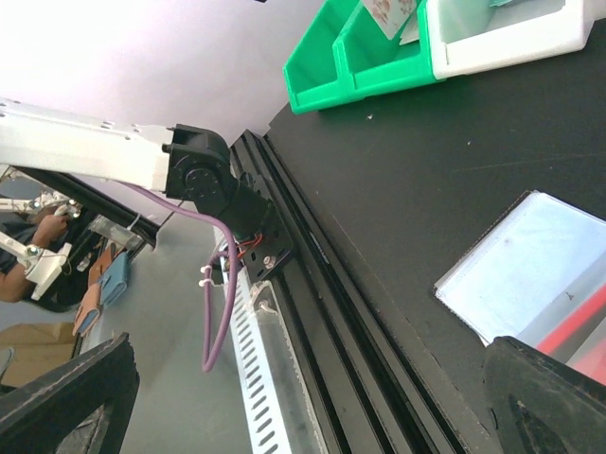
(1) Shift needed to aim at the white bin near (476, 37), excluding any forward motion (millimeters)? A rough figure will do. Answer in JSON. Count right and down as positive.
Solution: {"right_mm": 145, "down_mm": -82}
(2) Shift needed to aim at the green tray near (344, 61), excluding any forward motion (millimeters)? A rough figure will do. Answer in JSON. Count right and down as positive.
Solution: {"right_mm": 43, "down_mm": -58}
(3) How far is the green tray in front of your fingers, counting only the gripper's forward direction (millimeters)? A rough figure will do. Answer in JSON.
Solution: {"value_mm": 406}
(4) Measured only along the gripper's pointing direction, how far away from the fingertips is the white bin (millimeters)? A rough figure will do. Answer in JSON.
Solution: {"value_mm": 287}
